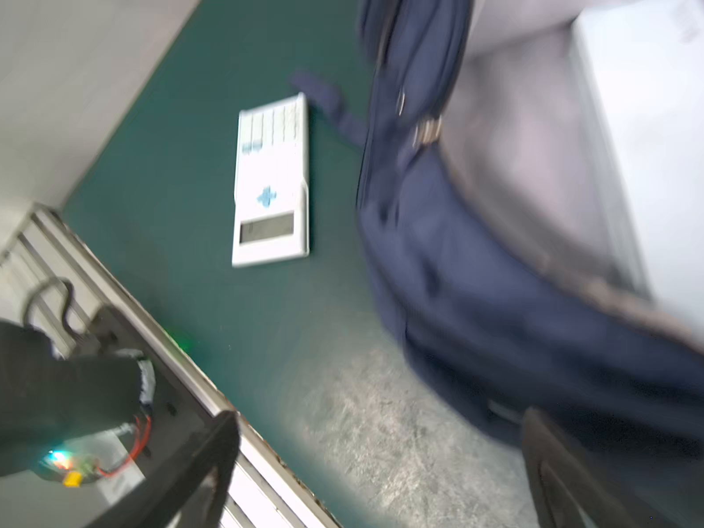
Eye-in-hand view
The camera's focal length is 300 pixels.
The estimated length of the calculator is 17 centimeters.
